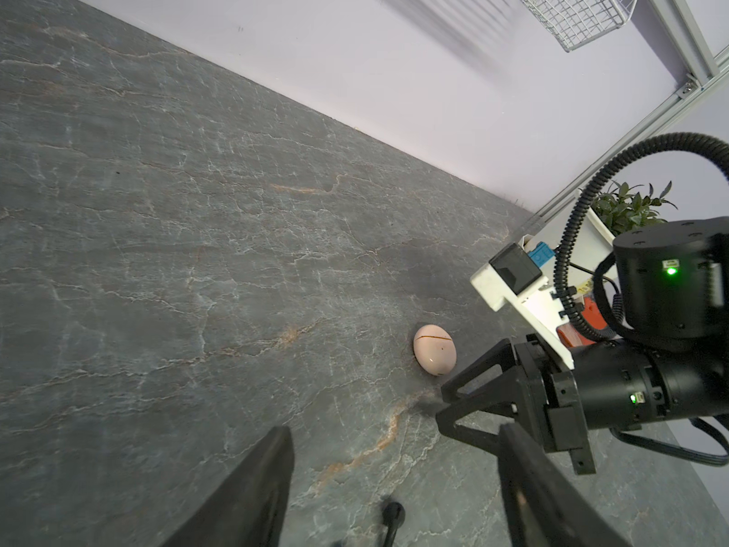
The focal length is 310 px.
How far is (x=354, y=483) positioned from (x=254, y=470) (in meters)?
0.178

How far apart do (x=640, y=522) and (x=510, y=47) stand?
2.153ft

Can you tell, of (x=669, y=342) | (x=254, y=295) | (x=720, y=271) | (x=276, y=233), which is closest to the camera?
(x=720, y=271)

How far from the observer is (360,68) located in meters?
0.480

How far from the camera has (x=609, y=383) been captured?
0.652 ft

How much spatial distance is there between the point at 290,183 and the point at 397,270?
15.8cm

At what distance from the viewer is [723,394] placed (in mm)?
176

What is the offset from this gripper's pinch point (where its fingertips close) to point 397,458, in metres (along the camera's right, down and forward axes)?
(0.020, 0.090, 0.155)

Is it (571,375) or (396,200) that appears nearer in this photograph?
(571,375)

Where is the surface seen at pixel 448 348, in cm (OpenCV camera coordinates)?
(8.9, 7.3, 31.6)

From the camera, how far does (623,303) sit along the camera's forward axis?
207 mm

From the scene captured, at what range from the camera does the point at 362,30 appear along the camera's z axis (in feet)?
1.458

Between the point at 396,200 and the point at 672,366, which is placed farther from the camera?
the point at 396,200

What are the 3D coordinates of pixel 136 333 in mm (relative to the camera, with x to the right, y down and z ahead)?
(-148, 36, 215)

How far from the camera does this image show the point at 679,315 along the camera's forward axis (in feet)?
0.570

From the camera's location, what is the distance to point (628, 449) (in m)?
0.412

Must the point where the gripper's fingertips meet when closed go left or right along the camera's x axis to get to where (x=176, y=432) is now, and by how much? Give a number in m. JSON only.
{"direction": "left", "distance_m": 0.120}

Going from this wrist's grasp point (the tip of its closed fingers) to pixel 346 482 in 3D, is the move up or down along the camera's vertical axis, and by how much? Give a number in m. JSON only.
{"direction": "down", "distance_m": 0.090}

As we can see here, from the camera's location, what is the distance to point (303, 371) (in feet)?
0.828

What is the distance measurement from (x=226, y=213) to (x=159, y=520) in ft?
0.709

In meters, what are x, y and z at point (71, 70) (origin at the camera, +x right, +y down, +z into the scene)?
(-0.268, -0.175, 0.304)

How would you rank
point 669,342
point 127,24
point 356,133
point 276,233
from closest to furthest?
1. point 669,342
2. point 276,233
3. point 127,24
4. point 356,133

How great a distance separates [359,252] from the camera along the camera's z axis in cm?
36.0

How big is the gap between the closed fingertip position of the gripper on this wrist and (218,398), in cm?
16.2

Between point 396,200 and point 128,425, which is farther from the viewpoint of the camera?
point 396,200

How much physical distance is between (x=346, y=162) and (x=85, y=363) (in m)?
0.351

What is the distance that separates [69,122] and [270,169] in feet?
0.536
